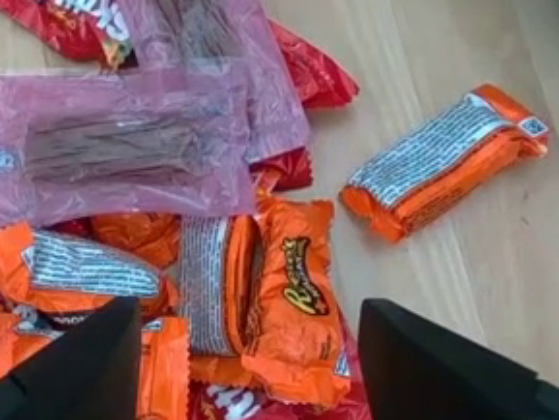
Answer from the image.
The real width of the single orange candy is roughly 3 cm.
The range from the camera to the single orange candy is 23 cm.
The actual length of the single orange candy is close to 8 cm.
